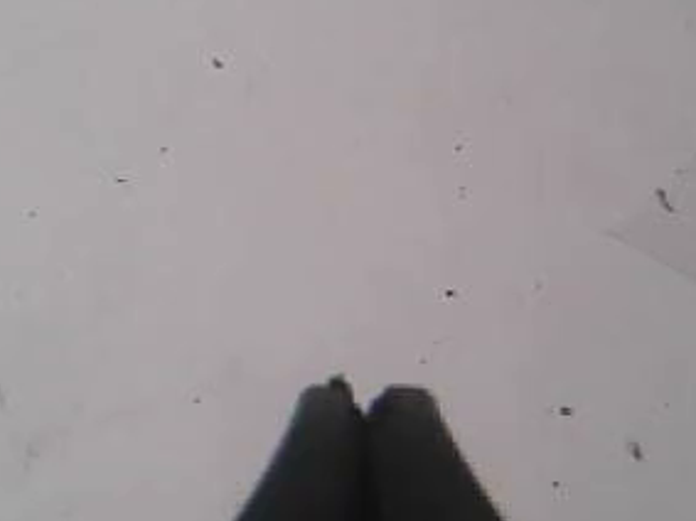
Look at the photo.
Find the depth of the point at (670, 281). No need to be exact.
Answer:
12in
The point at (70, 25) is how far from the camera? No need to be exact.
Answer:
15in
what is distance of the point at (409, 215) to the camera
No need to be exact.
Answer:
13in
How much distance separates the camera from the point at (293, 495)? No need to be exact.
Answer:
4in
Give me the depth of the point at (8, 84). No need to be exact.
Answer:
15in
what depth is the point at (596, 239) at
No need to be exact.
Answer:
13in
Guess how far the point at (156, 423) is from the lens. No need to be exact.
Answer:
11in
